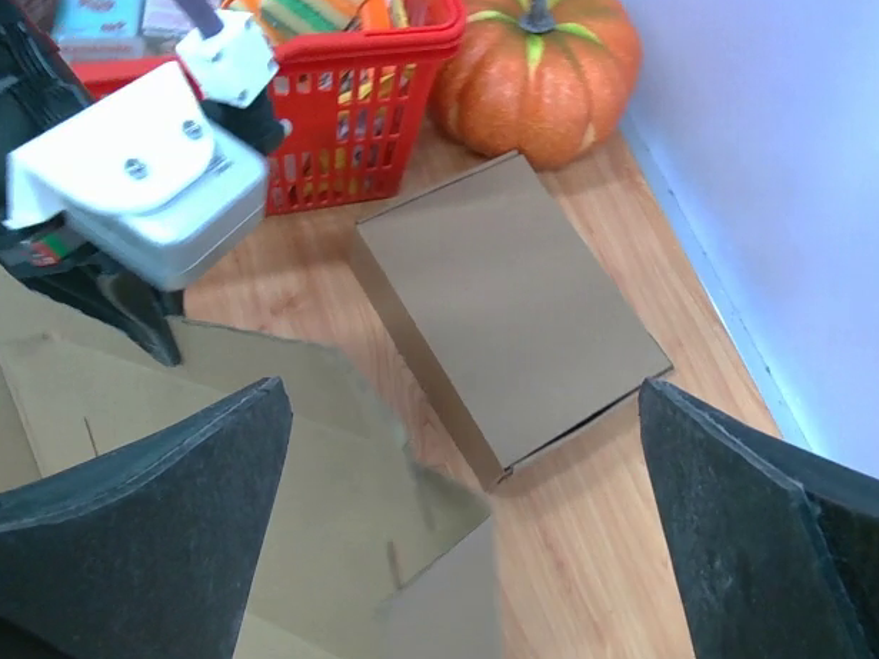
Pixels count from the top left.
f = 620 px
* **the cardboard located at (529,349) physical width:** 0.20 m
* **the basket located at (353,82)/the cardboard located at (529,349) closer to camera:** the basket
